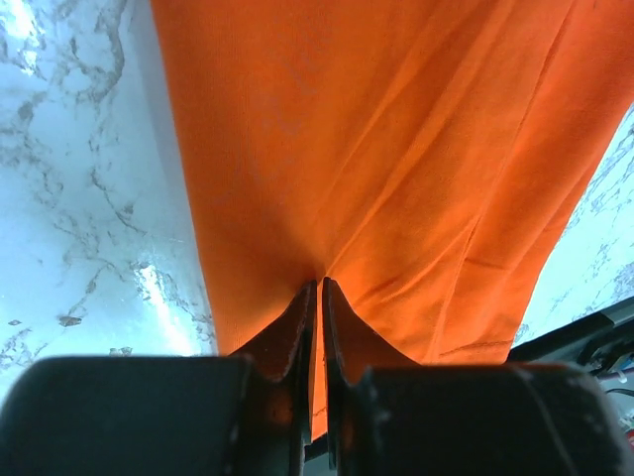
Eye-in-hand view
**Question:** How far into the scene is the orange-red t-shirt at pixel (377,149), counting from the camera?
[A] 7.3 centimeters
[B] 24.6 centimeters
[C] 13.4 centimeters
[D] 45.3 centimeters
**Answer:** [C]

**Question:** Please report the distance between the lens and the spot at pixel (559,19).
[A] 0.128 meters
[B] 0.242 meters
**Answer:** [A]

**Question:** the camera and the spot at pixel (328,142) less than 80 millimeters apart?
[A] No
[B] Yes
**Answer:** [A]

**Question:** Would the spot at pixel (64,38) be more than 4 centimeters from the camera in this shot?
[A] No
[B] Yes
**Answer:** [B]

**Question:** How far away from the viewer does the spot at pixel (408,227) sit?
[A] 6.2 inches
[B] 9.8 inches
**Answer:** [A]

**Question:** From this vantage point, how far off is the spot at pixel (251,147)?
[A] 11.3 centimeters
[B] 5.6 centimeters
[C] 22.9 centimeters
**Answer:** [A]

